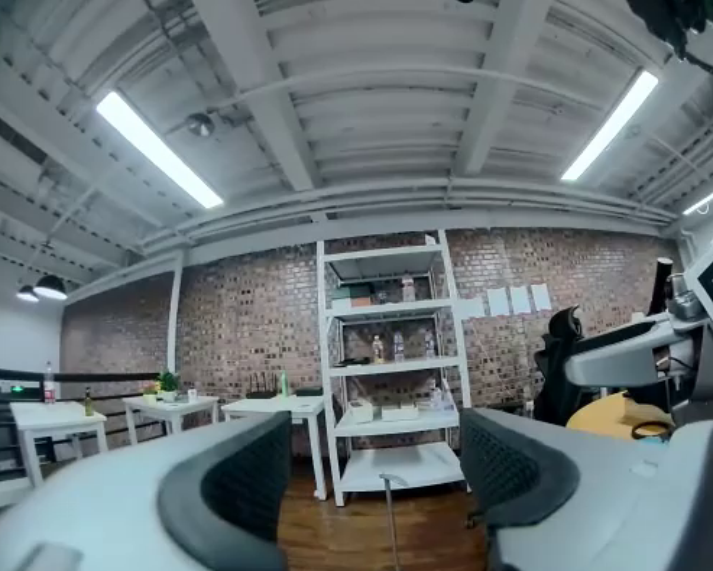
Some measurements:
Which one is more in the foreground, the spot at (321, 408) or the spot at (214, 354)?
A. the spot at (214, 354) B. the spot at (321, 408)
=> B
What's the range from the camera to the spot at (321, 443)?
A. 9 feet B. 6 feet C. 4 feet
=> B
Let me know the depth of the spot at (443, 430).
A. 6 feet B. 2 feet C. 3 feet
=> A
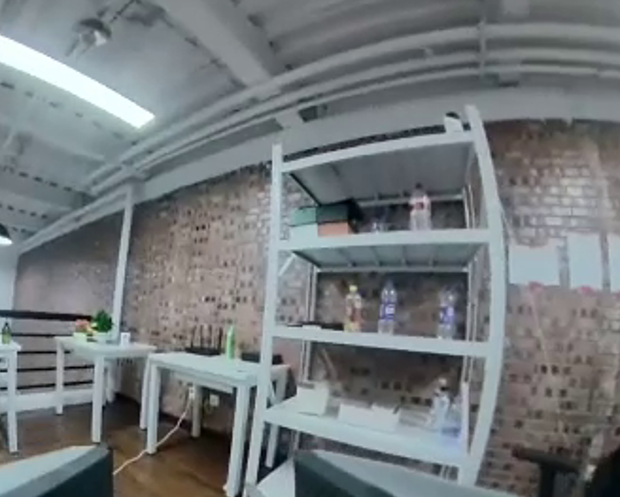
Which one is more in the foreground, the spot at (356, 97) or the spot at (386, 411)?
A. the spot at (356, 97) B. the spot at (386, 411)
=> B
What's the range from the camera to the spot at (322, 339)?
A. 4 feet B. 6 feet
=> A
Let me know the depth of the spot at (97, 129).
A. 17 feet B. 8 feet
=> B
